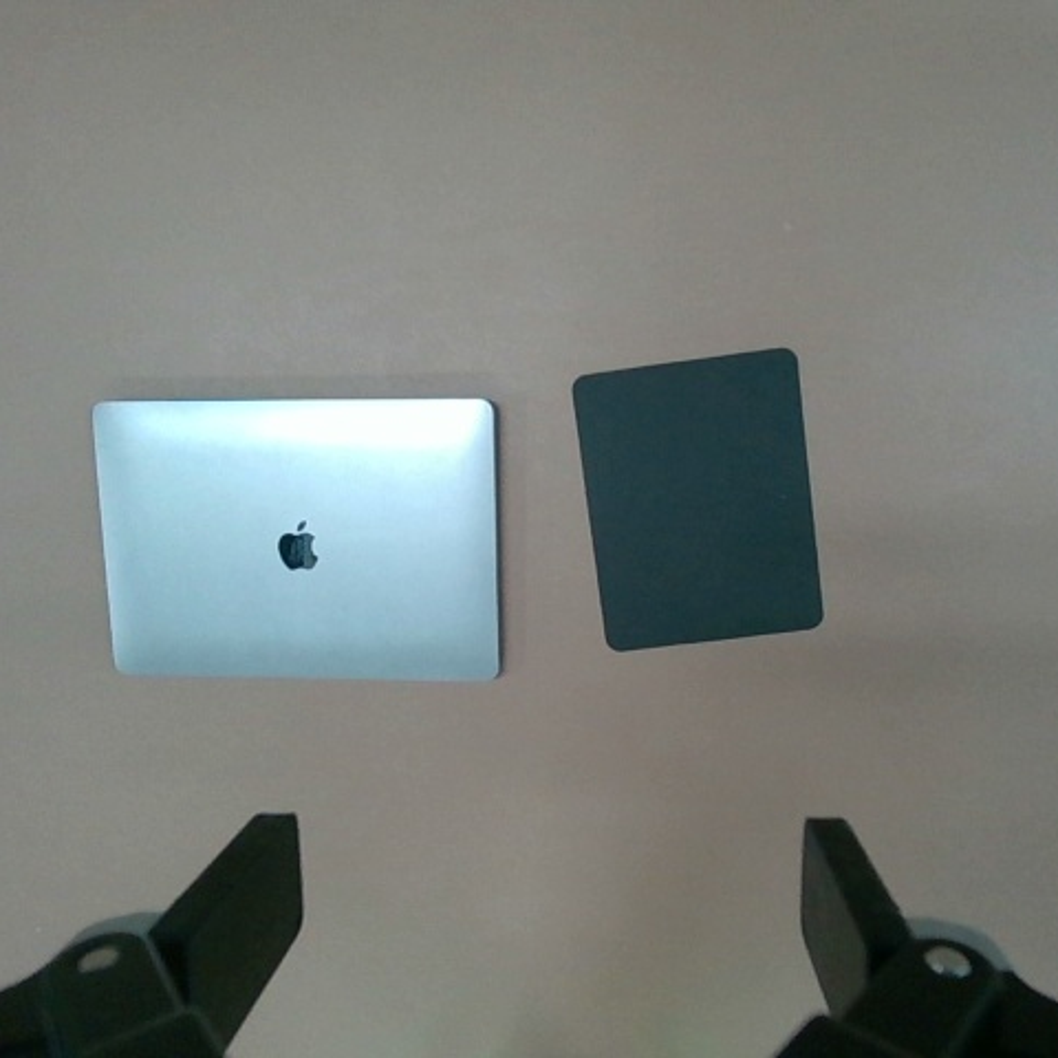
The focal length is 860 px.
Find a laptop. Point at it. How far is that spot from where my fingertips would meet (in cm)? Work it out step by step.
Where the fingertips would meet: pixel (550, 861), depth ~ 16.4 cm
Laptop: pixel (292, 538), depth ~ 64.4 cm
Forward = object depth - fingertip depth = 64.4 - 16.4 = 48.0 cm
Right of the fingertips ~ -22.5 cm
Down from the fingertips ~ -6.2 cm
Straight-line distance = sqrt(forward**2 + right**2 + down**2) = sqrt(48.0**2 + (-22.5)**2 + (-6.2)**2) = 53.4 cm
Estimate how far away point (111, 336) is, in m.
0.637
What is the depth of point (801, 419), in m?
0.623
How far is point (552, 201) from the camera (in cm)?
61.1
